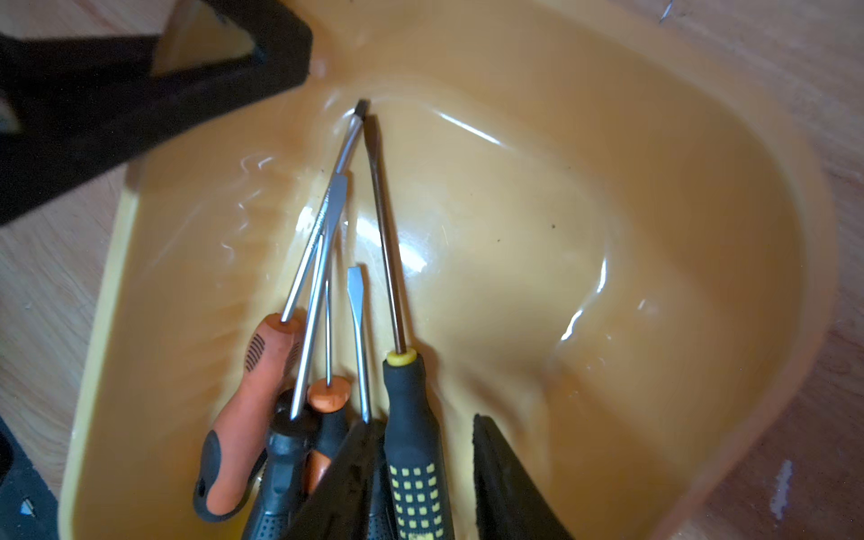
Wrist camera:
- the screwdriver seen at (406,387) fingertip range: 34 mm.
